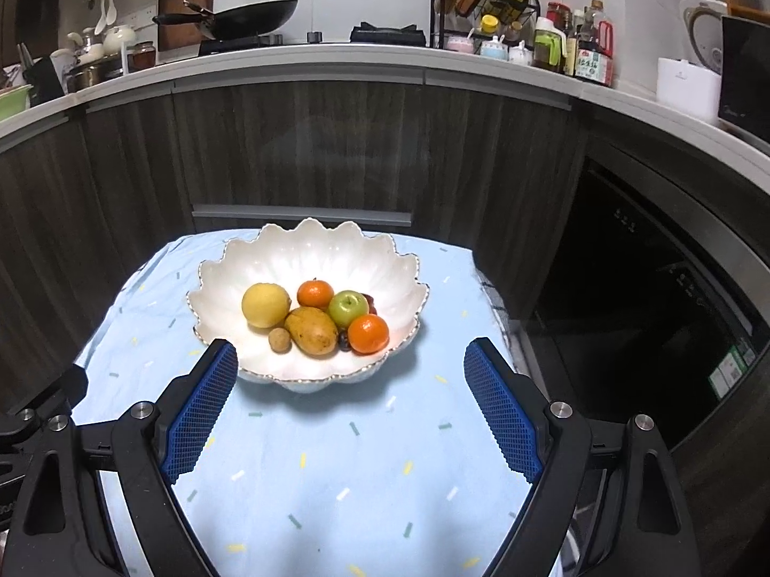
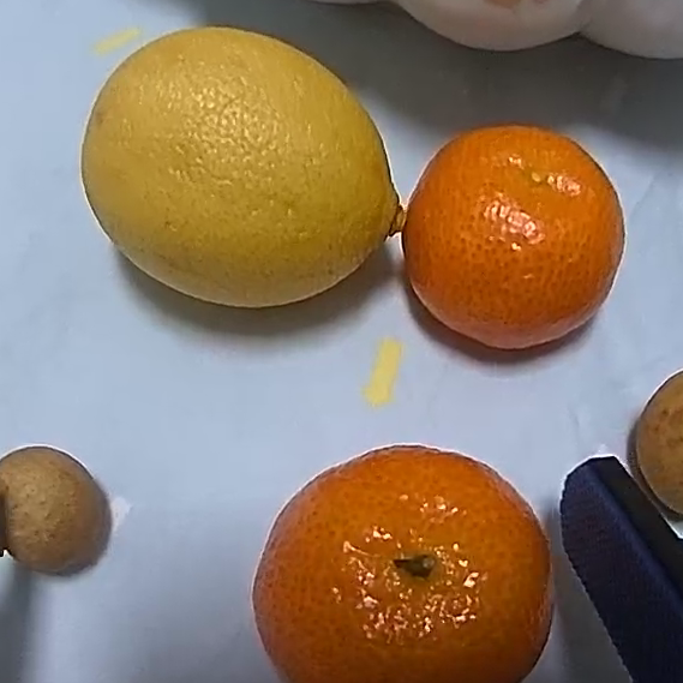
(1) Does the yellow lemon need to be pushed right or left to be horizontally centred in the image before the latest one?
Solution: right
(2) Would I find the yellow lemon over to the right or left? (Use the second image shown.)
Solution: left
